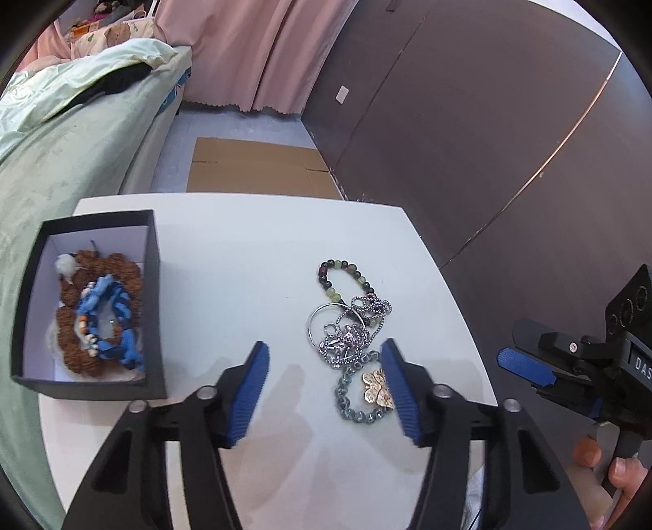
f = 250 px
viewer distance to the spot at <234, 425> = 0.067 m
the spot at <314, 377> camera depth = 0.186 m
closer: the spot at <165, 366> or the spot at <505, 153> = The spot at <165, 366>
viewer distance to the spot at <264, 160> = 1.090 m
